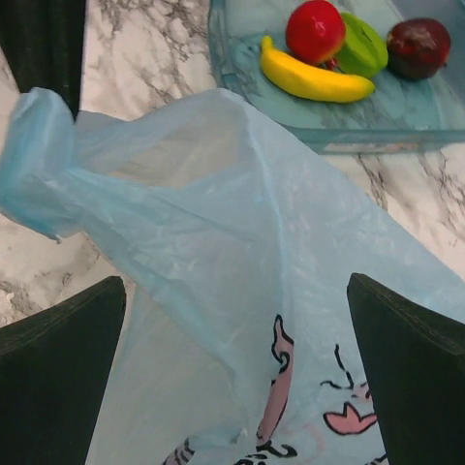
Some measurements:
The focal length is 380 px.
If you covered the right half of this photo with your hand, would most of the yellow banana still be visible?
no
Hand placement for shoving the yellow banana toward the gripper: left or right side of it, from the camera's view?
right
